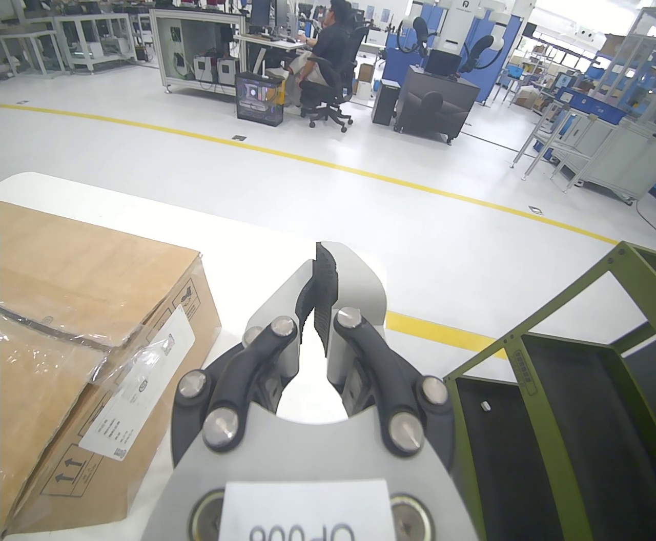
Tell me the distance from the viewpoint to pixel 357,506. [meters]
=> Approximately 0.044 m
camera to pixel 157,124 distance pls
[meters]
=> Approximately 2.048 m
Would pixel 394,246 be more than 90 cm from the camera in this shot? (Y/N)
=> Y
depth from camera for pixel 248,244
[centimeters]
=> Approximately 44.8 cm
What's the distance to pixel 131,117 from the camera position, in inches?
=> Approximately 81.9 in
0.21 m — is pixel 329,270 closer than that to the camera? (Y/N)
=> Y
